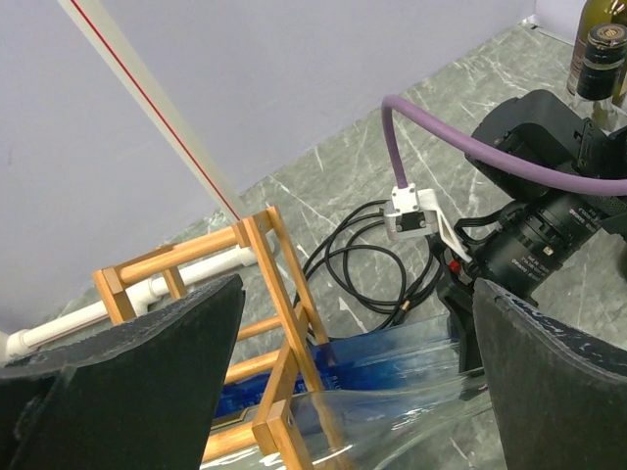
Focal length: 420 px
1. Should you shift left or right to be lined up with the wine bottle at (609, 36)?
right
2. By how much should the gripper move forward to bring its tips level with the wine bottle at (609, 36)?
about 9.0 in
